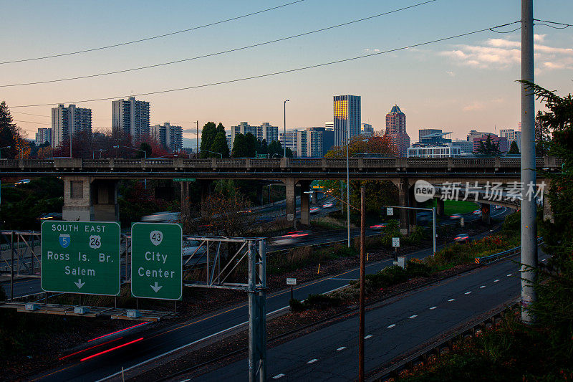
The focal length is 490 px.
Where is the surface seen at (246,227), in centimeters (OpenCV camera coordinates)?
(-333, 306, 4069)

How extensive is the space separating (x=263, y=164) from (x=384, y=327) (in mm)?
42671

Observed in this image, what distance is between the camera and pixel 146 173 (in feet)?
246

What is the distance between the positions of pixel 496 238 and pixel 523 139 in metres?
47.8

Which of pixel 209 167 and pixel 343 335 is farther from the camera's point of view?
pixel 209 167

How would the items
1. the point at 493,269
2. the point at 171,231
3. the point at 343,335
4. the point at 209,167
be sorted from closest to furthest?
the point at 171,231 → the point at 343,335 → the point at 493,269 → the point at 209,167

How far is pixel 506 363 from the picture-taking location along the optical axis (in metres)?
15.9

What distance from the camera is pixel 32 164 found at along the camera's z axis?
3105 inches

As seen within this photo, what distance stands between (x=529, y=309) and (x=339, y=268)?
3373 centimetres

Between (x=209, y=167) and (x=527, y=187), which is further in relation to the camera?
(x=209, y=167)

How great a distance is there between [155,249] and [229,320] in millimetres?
14539

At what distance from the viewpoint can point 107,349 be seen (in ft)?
82.3

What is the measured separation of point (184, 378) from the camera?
2089 cm

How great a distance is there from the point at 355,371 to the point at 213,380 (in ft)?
20.0

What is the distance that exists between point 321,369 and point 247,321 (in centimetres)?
975

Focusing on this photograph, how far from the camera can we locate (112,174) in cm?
7656

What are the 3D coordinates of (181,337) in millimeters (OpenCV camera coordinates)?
(-5898, 8213, 27344)

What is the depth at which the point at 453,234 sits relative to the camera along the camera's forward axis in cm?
7488

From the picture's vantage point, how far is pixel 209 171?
7281 centimetres

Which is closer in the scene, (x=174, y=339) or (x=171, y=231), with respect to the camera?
(x=171, y=231)

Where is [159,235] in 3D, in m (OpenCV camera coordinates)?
(-4.50, 1.57, 17.23)

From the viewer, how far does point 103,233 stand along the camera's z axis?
1850cm

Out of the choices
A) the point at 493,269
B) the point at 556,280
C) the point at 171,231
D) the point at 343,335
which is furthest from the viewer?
the point at 493,269
